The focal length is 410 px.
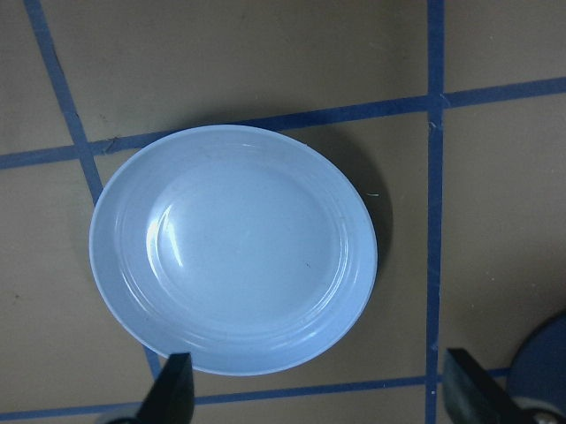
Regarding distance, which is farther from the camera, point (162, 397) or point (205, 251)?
point (205, 251)

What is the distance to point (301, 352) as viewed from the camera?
326 millimetres

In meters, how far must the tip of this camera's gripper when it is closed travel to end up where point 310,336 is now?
0.17

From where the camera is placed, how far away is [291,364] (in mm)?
319

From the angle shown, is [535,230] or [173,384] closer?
[173,384]

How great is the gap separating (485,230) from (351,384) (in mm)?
176

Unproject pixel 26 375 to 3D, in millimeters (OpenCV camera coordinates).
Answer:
(-232, 148, 359)

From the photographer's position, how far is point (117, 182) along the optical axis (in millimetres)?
267

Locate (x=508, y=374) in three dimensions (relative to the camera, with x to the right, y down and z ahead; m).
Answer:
(0.191, 0.144, 0.354)

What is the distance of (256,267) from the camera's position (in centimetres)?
31.0

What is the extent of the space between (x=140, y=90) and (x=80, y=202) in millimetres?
96

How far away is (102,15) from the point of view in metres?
0.25

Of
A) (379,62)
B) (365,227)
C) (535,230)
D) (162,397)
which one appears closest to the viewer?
(162,397)

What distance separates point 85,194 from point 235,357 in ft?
0.56

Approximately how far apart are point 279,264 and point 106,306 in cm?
14.7

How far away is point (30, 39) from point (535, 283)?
39.6 centimetres

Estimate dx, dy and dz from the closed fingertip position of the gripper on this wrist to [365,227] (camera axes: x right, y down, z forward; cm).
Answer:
(4.2, -4.8, 11.9)

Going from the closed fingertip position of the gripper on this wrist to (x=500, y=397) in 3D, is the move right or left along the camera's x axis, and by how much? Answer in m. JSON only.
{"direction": "right", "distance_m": 0.048}

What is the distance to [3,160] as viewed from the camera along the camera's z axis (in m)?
0.28

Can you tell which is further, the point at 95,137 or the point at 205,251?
the point at 205,251

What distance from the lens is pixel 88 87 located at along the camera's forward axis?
0.26m

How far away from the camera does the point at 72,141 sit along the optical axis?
278mm

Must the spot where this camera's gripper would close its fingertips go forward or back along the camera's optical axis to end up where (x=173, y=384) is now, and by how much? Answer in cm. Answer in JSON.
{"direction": "back", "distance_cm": 3.8}

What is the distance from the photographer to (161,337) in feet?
1.06

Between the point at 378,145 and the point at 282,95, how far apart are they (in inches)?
2.86

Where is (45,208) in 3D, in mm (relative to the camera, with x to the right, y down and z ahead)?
(-177, 0, 297)

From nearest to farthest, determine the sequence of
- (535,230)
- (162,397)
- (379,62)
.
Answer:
(162,397)
(379,62)
(535,230)
